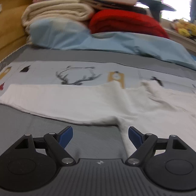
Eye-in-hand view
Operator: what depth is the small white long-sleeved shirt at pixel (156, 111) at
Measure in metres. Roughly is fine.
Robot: 0.29 m
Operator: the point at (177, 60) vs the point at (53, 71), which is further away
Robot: the point at (177, 60)
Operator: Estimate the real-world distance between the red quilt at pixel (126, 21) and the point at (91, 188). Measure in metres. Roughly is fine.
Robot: 0.75 m
